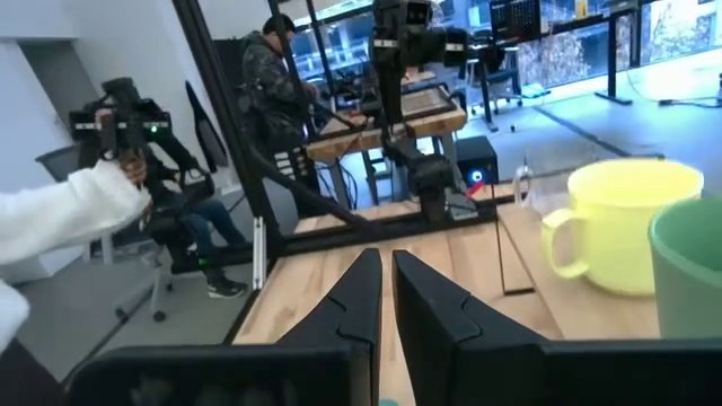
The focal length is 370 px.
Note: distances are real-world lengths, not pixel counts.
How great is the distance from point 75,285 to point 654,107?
18.272 feet

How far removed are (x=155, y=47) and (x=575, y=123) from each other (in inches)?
175.79

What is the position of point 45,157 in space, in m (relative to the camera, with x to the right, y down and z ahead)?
(-1.742, -0.258, 2.019)

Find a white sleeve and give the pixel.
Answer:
(62, 214)

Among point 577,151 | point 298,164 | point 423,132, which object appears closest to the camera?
point 423,132

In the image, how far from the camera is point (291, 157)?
200.6 cm

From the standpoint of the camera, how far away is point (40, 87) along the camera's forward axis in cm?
348.0

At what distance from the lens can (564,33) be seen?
162.47 inches

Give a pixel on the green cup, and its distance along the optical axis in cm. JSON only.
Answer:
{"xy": [689, 265], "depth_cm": 15.4}

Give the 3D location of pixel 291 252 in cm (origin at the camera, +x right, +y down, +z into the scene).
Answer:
(-15.3, 10.9, 83.4)

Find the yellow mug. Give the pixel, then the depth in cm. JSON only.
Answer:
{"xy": [619, 226], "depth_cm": 26.9}

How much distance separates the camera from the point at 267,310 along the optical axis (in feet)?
2.18

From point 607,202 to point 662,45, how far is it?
5.27 m

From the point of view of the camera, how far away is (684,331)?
6.53 inches

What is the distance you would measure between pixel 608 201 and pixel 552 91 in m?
4.89

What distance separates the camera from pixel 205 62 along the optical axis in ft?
2.16

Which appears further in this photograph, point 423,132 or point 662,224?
point 423,132

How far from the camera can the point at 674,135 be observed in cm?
294.6

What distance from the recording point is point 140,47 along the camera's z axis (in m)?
3.86

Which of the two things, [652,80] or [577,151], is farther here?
[652,80]
